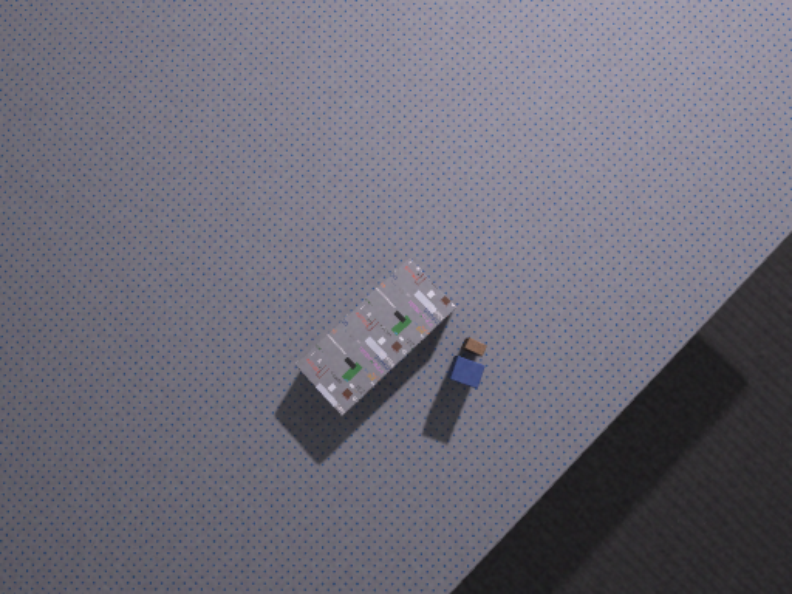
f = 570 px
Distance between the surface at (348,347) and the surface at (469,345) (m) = 0.121
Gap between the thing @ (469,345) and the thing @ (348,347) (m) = 0.030
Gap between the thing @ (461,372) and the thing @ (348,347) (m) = 0.036
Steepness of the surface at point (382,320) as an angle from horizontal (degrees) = 0
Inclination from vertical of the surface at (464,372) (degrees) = 89
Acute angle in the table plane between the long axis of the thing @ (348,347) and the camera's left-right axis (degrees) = 43
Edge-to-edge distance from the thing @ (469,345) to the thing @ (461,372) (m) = 0.008
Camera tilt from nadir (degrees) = 6
